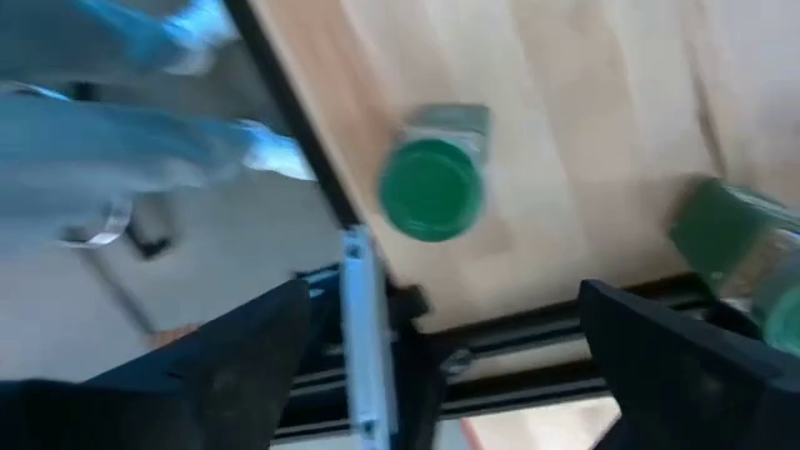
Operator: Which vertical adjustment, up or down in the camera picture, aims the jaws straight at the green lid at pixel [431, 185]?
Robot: up
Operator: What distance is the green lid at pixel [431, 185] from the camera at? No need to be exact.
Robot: approximately 6 inches
